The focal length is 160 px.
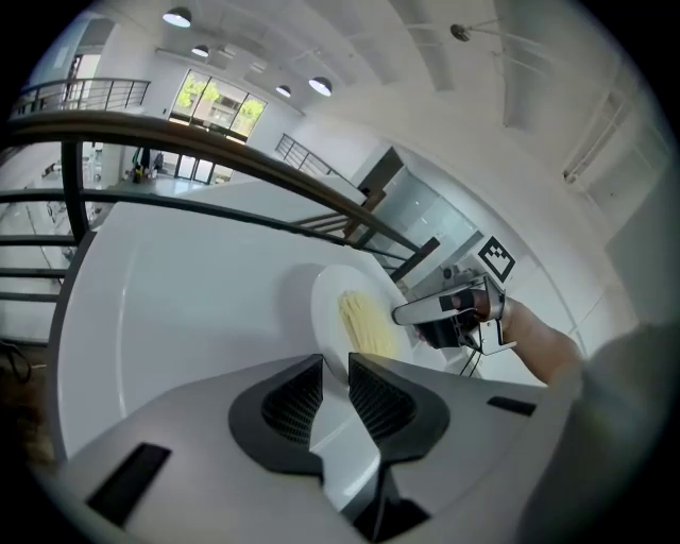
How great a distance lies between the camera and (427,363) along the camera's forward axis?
0.230m

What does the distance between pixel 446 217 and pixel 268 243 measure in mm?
4630

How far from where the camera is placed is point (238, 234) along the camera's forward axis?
0.494ft

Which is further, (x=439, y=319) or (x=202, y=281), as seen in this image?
(x=439, y=319)

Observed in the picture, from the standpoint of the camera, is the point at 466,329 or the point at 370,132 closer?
the point at 466,329

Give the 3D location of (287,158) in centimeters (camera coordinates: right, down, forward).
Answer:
(-183.9, -415.7, 488.3)

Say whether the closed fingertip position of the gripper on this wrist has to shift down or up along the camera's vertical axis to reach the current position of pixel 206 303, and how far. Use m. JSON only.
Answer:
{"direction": "up", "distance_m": 0.033}

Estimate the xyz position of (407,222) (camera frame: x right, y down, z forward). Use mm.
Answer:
(1905, -1447, 4143)

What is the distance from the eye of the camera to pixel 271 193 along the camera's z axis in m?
1.748

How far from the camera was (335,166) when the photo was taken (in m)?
3.706

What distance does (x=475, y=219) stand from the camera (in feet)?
9.596

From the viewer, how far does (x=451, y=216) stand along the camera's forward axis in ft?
11.364

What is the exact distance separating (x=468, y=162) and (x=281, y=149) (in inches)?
247.43

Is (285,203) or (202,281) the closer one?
(202,281)

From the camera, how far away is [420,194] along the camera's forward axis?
3.876m

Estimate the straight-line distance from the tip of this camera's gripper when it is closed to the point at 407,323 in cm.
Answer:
11.4

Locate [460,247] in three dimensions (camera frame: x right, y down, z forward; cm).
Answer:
(299.2, -67.9, 337.0)

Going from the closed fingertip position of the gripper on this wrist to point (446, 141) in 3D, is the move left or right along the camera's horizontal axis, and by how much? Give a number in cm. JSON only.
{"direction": "right", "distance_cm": 179.8}

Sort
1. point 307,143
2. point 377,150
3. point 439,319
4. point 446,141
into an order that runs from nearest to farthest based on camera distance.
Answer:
point 439,319, point 446,141, point 377,150, point 307,143

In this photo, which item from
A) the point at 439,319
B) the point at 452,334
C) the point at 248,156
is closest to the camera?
the point at 439,319

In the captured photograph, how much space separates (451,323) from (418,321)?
0.270 feet

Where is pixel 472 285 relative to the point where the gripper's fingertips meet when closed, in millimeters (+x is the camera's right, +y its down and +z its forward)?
(173, -39, 71)

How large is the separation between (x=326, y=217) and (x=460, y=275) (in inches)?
102.34

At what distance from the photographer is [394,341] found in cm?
19.1

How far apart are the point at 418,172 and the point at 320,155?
108.35 inches

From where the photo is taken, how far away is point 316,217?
2.494 meters

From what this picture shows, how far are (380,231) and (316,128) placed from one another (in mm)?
5440
